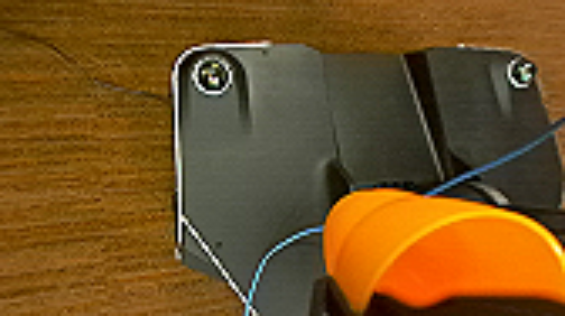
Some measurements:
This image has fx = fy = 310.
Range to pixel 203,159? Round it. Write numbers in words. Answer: Forty-two centimetres.
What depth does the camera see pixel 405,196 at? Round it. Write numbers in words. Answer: Fifteen centimetres.
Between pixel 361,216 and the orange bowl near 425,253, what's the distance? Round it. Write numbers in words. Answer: Five centimetres.
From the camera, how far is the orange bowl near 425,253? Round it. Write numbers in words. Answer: Seventeen centimetres.
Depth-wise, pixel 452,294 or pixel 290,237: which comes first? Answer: Pixel 452,294.
